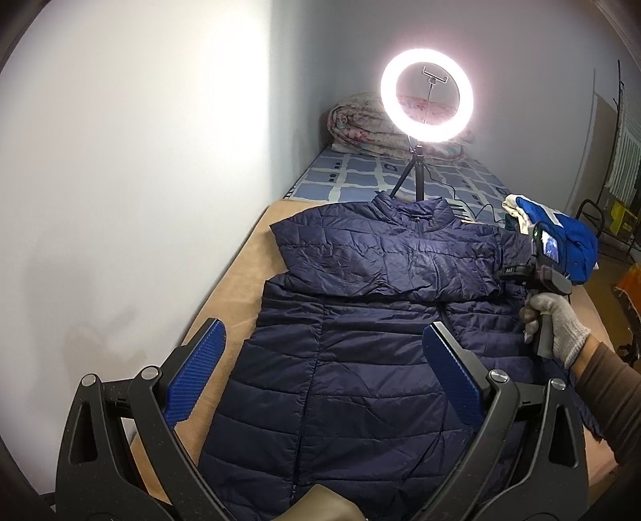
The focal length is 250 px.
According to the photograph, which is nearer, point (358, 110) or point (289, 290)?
point (289, 290)

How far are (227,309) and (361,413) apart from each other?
26.3 centimetres

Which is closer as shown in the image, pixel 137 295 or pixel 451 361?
pixel 451 361

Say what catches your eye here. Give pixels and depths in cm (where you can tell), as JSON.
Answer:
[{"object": "tripod", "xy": [426, 100]}, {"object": "white wall", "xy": [140, 160], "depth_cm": 22.7}, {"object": "navy quilted jacket", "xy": [352, 361], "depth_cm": 30.4}, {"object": "rolled quilt", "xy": [368, 128], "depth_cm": 107.4}, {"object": "blue checked bed cover", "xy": [360, 180], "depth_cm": 89.0}]

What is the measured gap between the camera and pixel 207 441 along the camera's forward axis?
0.660ft

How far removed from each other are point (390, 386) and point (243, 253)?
0.381 meters

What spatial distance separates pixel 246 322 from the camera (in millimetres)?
365

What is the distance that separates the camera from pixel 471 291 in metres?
0.398

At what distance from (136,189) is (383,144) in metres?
1.126

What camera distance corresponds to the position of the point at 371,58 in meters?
1.086

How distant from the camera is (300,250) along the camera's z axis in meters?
0.486

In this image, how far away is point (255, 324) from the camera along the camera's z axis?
1.195 ft

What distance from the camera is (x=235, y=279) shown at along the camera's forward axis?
43.6cm

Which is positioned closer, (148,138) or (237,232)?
(148,138)

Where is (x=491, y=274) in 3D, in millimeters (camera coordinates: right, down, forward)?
(362, 42, 433)

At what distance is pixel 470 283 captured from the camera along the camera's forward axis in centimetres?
41.4

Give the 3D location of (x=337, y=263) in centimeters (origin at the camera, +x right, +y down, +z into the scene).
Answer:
(2.9, 1.7, 46.0)

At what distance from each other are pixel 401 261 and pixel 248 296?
0.297 metres
